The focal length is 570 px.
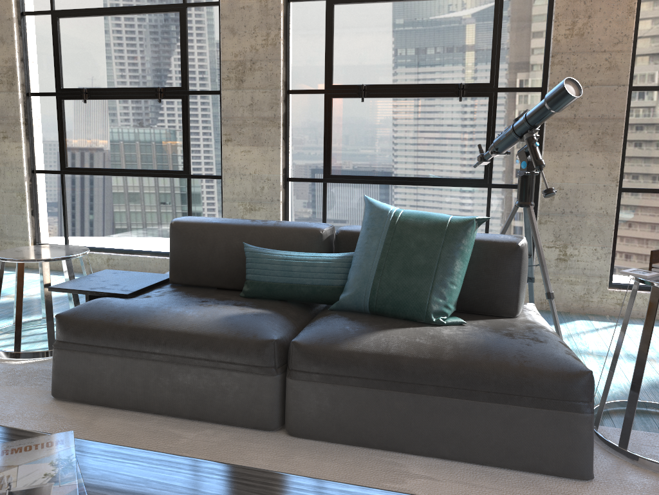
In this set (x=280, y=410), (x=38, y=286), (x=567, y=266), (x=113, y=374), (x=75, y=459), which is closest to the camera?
(x=75, y=459)

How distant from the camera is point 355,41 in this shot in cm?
393

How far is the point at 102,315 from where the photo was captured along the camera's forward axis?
7.48 feet

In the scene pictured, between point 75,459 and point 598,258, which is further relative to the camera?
point 598,258

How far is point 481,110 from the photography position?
3.79 m

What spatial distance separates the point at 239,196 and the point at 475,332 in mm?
2605

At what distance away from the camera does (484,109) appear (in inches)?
149

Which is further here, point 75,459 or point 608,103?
point 608,103

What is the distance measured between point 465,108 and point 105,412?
2854 millimetres

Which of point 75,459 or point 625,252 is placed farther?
point 625,252

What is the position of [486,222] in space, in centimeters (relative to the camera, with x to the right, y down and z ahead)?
(107, -17, 388)

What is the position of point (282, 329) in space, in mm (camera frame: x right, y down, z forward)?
(-178, 310, 2176)

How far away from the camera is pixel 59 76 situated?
4.56 metres

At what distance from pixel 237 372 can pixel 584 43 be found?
115 inches

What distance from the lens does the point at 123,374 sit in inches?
87.0

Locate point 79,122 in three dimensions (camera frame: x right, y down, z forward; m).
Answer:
(-2.01, -1.01, 4.59)

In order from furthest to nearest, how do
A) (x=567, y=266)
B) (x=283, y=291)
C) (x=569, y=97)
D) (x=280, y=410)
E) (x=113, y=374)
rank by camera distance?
(x=567, y=266)
(x=569, y=97)
(x=283, y=291)
(x=113, y=374)
(x=280, y=410)

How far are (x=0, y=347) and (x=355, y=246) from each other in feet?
6.30

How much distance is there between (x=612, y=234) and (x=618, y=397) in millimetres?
1492

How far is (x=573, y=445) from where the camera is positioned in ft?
5.89

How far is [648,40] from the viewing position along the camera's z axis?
3.48 m

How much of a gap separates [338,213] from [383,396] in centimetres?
234

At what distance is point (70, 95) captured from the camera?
4.56 m
